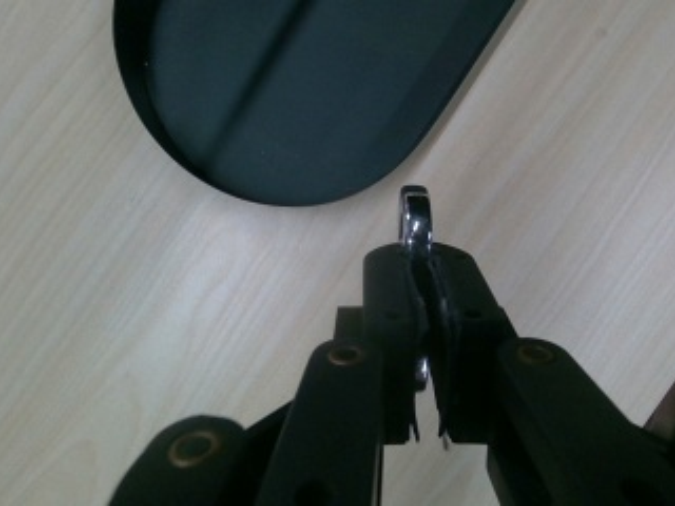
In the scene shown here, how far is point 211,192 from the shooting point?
24.0cm

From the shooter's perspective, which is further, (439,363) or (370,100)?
(370,100)

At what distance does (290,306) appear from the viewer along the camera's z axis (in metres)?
0.244

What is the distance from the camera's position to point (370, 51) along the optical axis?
234 mm

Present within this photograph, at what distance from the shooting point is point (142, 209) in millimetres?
241

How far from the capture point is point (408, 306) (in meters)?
0.084

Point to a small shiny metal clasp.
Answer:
(416,216)

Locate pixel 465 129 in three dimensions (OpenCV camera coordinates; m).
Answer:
(0.068, -0.065, 0.237)

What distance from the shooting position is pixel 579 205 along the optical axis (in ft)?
0.783

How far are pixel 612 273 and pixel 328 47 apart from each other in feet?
0.640

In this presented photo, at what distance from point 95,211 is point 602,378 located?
28.6 centimetres

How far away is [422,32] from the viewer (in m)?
0.233

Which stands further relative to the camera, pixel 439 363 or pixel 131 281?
pixel 131 281

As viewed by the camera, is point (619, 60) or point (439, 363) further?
point (619, 60)

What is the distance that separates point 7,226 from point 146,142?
0.083 m

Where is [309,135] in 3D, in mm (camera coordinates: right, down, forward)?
(-14, -60, 237)

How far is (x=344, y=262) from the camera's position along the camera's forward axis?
24.2 cm

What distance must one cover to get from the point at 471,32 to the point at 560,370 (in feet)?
0.707
